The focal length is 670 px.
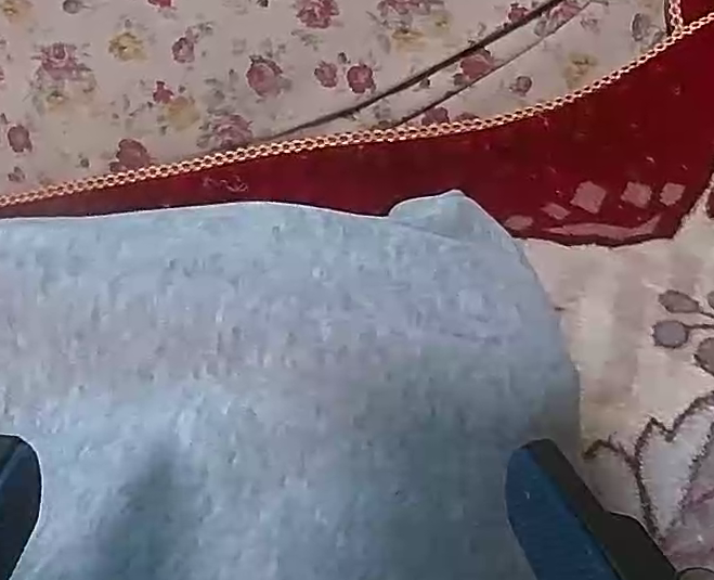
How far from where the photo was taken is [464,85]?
0.461 metres

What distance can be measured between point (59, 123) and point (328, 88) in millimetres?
205

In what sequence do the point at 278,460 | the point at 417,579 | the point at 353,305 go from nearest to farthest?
the point at 417,579
the point at 278,460
the point at 353,305

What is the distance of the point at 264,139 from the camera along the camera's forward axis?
0.467m

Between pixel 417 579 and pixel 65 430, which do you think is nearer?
pixel 417 579

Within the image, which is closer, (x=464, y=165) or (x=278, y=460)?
(x=278, y=460)

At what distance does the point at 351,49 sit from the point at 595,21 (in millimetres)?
188

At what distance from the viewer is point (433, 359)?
0.183m

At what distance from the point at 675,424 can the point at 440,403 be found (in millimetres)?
160

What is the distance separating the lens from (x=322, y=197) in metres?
0.458

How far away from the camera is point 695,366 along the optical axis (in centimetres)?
29.6

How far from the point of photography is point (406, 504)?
15.3 centimetres

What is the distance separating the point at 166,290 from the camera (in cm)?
18.1

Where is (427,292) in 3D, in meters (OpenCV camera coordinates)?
(0.021, 0.001, 0.200)

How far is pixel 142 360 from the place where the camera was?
177 millimetres

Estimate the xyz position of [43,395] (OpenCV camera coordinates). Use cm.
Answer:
(-8.9, 3.1, 17.5)

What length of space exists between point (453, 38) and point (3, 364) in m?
0.382

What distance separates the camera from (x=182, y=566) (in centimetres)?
13.9

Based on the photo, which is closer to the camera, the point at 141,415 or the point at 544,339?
the point at 141,415

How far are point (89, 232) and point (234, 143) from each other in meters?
0.290

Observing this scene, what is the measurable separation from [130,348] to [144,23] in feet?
1.152

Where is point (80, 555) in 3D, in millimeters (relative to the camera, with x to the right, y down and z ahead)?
(-63, 63, 138)

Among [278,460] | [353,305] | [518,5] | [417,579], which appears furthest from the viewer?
[518,5]
